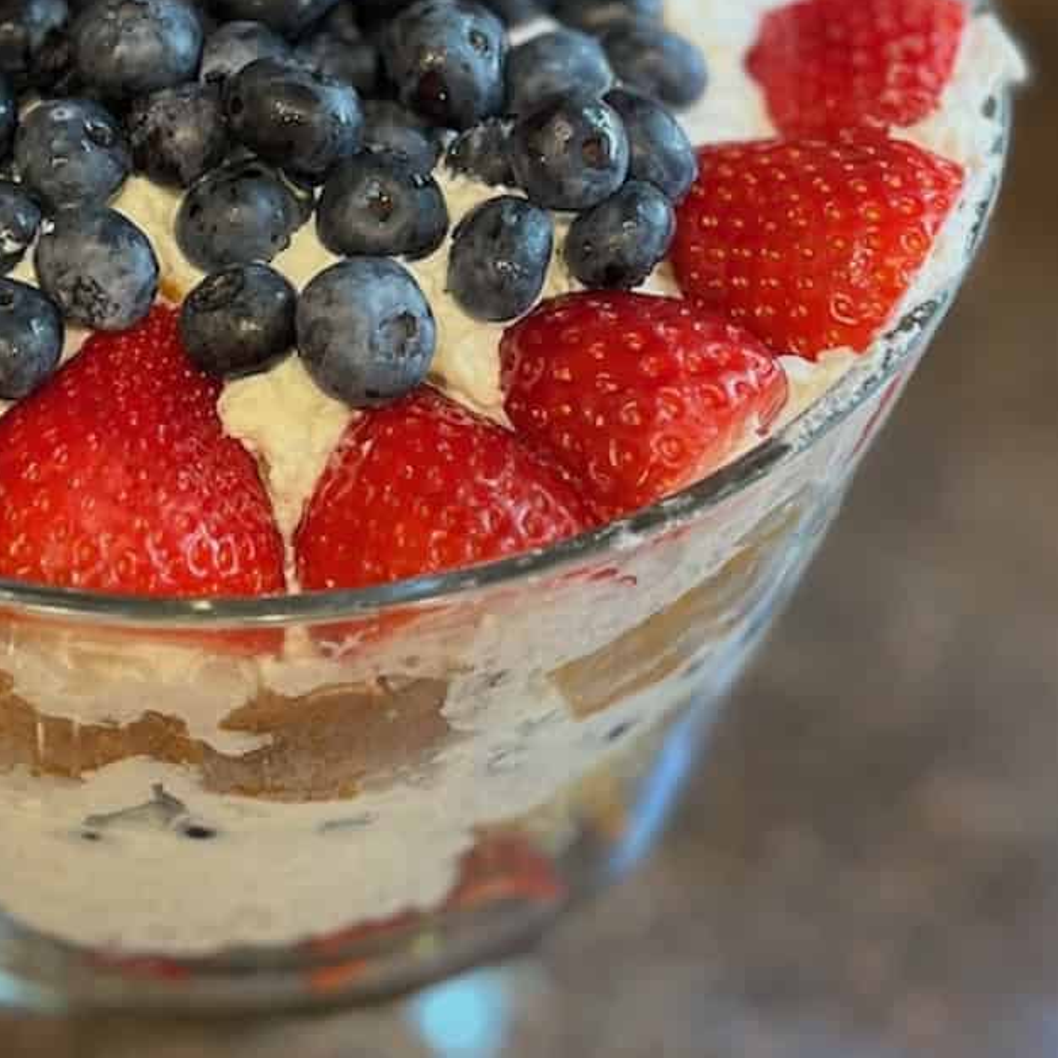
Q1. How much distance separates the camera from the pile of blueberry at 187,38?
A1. 15.3 in

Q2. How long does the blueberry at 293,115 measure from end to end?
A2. 0.7 in

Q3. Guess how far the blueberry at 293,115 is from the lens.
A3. 14.8 in

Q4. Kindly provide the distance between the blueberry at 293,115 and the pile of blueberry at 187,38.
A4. 0.8 in

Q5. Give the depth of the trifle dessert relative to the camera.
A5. 14.8 in

